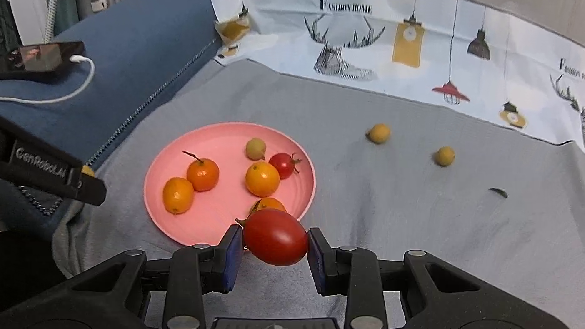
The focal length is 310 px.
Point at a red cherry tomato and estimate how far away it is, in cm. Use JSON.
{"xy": [275, 237], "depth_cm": 12.8}
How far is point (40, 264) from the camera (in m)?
0.257
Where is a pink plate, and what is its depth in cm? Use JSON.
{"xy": [215, 209], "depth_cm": 34.3}
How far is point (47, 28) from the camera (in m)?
0.591
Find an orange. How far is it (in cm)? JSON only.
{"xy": [261, 177], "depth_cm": 34.5}
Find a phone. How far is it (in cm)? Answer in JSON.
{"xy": [43, 62], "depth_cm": 28.8}
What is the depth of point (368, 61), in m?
0.593
